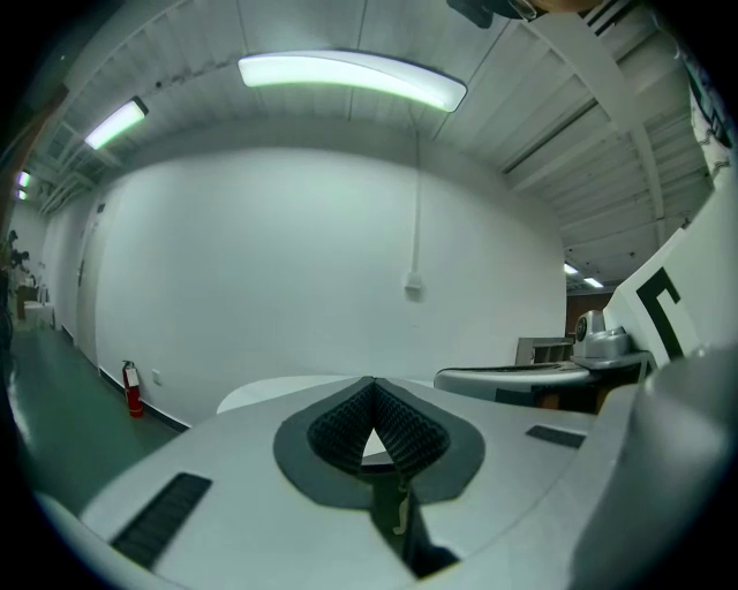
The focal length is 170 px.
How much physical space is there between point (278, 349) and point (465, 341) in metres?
1.172

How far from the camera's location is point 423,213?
1.087m

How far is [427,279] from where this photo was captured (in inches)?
41.54

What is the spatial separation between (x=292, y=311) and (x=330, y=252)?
1.282 feet

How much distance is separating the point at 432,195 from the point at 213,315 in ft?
5.334

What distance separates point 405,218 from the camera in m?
1.059

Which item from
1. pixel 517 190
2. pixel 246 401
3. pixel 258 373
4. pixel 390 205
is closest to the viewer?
pixel 246 401

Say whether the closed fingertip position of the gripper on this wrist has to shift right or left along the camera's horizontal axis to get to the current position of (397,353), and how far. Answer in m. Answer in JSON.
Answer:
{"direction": "right", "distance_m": 0.147}

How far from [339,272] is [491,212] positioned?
1.340m

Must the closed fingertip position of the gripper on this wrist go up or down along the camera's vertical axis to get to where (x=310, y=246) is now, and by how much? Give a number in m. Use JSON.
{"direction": "up", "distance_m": 0.323}

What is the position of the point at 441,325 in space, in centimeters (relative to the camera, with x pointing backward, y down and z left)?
(-105.2, 20.6, -44.6)

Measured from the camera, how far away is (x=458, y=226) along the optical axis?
1131 millimetres

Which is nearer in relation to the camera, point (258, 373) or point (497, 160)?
point (258, 373)

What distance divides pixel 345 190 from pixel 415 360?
1.146 m

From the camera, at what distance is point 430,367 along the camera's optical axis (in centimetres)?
102.1

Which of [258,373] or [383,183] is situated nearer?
[258,373]

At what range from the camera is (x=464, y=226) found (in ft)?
3.744

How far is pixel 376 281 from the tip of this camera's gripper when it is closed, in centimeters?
89.3

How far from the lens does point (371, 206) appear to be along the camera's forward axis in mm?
1024

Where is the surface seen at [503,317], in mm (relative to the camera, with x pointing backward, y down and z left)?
(-1160, 189, -1032)

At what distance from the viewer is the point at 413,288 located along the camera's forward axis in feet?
3.391

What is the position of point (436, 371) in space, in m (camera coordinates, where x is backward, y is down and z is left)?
(-1.026, 0.506, -0.422)

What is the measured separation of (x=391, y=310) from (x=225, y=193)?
1338 millimetres

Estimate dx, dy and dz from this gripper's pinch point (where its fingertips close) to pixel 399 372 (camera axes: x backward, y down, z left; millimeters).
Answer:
(-872, 425, -164)

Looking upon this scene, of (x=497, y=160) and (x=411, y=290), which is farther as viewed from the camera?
(x=497, y=160)

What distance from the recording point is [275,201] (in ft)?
3.014

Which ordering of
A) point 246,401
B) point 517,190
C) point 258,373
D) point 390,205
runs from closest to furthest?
point 246,401 < point 258,373 < point 390,205 < point 517,190
